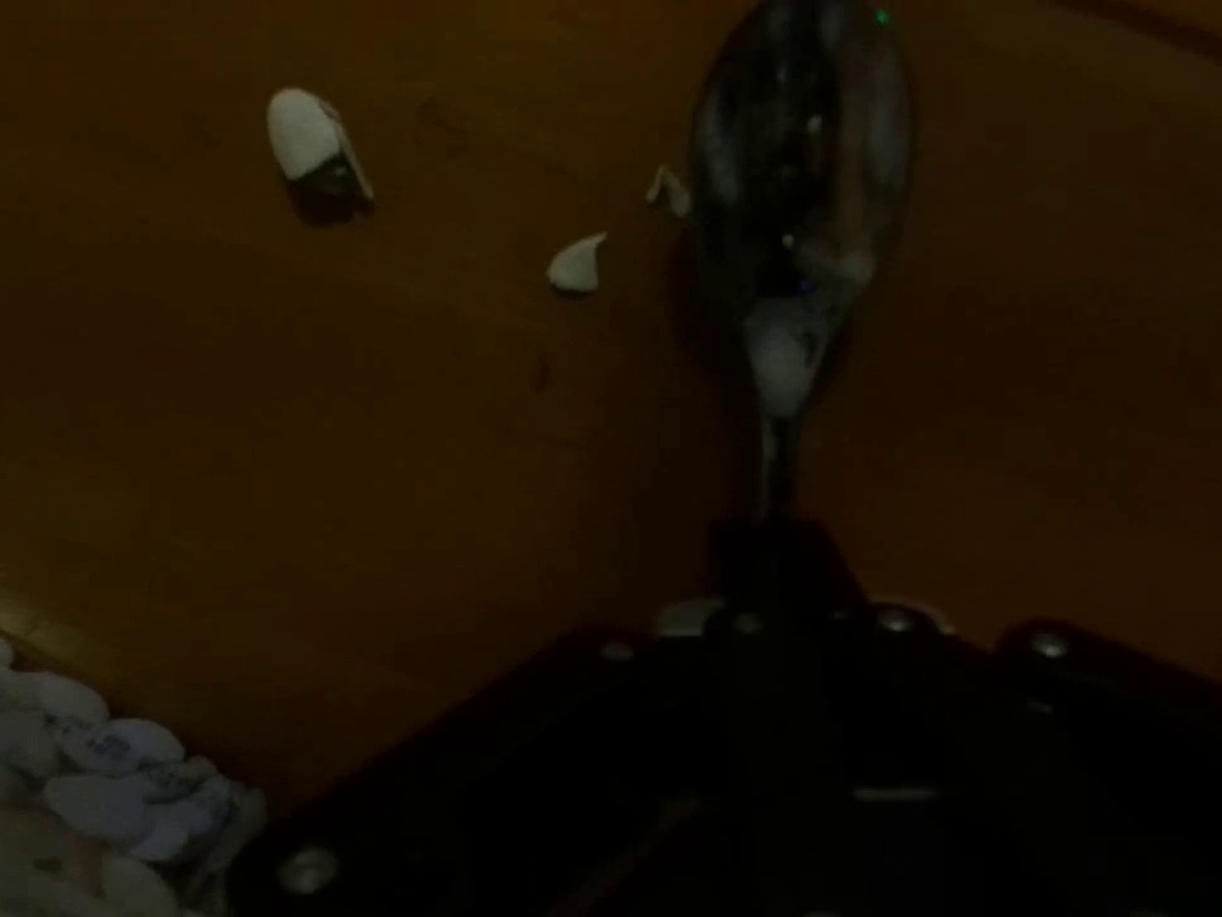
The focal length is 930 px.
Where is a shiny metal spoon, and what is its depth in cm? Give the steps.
Pixel: (805, 119)
Edges: (698, 259), (886, 259)
Span in pixels = 886 - 698 = 188 px
Physical span ≈ 2.8 cm
Depth = focal length · physical span / span in pixels = 930 · 2.8 / 188 = 13.9 cm
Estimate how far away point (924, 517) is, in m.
0.175
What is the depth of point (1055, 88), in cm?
15.0
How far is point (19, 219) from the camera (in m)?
0.166
